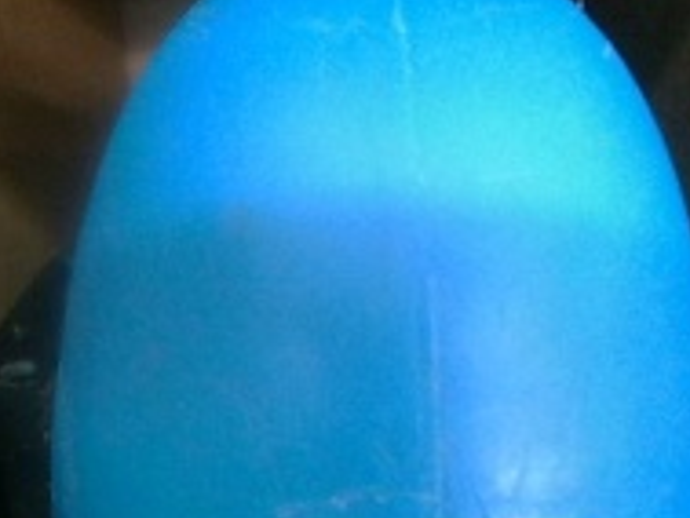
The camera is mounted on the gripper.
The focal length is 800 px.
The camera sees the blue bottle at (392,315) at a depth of 6 cm.
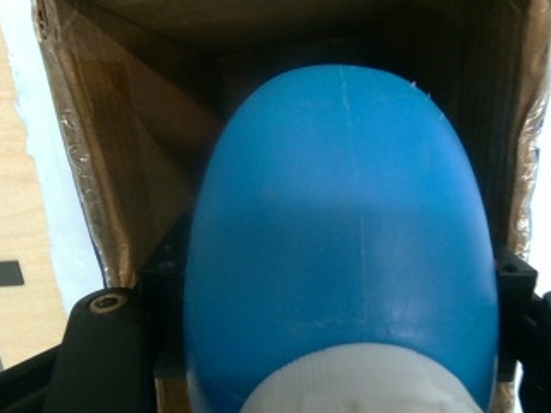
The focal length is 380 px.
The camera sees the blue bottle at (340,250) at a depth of 6 cm.
